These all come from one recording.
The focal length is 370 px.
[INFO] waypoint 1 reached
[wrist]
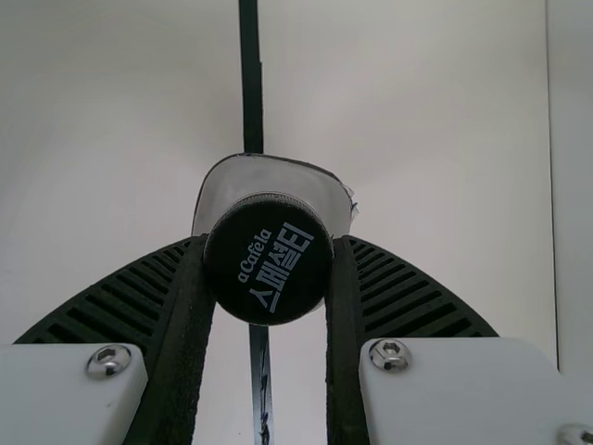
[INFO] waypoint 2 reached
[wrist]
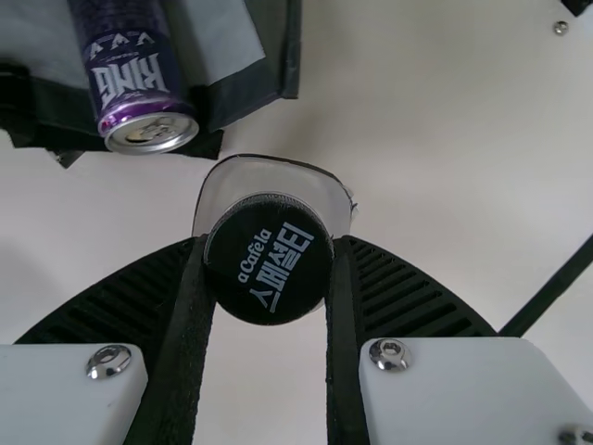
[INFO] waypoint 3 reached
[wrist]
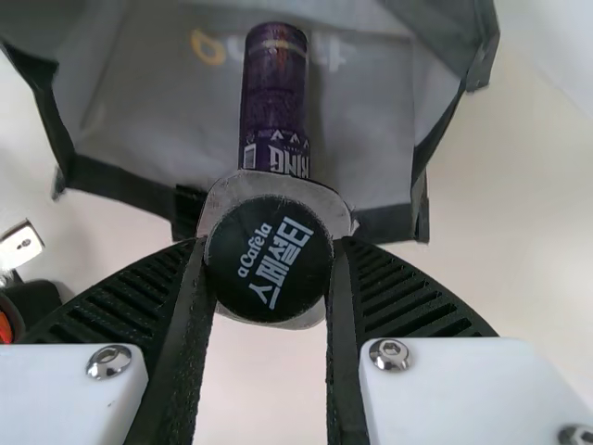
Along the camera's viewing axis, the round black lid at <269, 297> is 11 cm out.
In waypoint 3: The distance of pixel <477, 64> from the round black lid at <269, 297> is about 13 cm.
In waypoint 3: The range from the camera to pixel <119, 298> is 9 cm.
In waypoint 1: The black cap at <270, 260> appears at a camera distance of 11 cm.
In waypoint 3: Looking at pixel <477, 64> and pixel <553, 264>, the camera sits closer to pixel <477, 64>.
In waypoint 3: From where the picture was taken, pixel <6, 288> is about 32 cm away.
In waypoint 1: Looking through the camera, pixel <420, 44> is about 37 cm away.
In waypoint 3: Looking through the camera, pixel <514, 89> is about 41 cm away.
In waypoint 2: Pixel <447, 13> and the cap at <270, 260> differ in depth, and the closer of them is the cap at <270, 260>.
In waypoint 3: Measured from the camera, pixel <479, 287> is 37 cm away.
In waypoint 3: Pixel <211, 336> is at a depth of 37 cm.
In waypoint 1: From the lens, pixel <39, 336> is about 7 cm away.
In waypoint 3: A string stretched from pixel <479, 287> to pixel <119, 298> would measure 37 cm.
